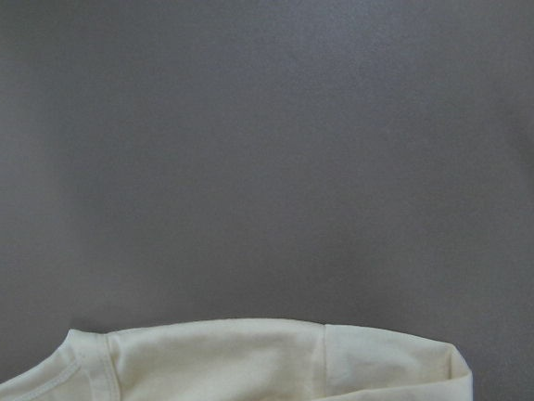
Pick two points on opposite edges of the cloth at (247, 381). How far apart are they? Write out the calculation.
Real span: about 24.8 cm
Edge pixels: (6, 381), (471, 381)
Apparent span = 471 - 6 = 465 px
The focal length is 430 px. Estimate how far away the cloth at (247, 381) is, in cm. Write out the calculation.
Distance from the camera = focal length * real span / apparent span = 430 * 24.8 / 465 = 22.9 cm
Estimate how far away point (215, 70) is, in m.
0.221
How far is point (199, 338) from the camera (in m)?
0.223
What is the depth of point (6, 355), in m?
0.248
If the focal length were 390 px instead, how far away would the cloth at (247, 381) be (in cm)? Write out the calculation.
Distance from the camera = focal length * real span / apparent span = 390 * 24.8 / 465 = 20.8 cm
